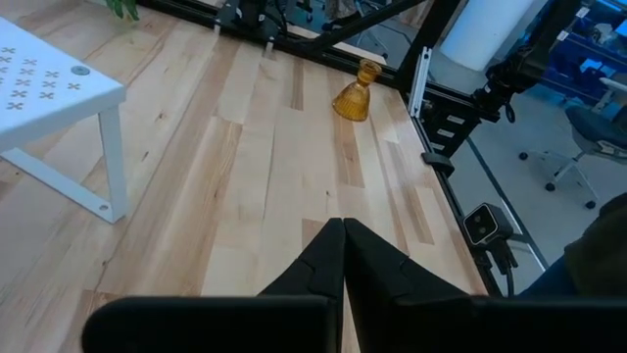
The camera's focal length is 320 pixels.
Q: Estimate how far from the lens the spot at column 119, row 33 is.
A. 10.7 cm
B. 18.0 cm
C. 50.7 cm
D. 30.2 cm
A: C
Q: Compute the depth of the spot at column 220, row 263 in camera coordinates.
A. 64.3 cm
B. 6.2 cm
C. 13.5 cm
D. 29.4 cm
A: D
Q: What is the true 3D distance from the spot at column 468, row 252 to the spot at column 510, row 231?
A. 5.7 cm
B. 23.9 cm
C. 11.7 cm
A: A
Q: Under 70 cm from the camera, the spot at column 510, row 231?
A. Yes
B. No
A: A
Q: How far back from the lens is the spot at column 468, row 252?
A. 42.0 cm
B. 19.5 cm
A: A
